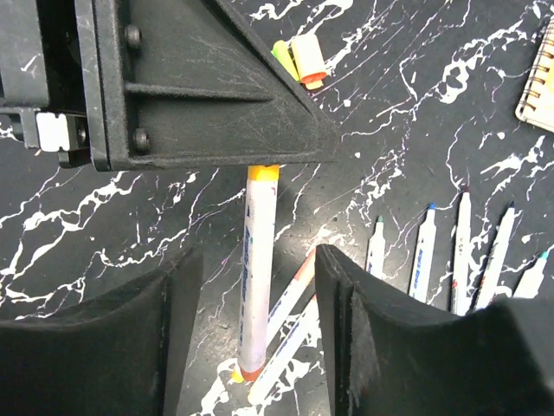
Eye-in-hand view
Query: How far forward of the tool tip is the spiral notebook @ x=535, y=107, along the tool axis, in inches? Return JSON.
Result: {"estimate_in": 6.4}
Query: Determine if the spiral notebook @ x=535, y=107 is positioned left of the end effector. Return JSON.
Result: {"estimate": false}
